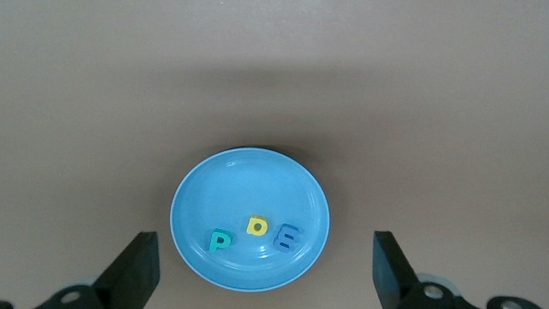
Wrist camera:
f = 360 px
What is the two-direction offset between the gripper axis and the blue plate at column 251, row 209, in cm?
left 4.0 cm, down 10.4 cm
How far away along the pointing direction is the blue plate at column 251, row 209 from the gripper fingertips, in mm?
about 297 mm
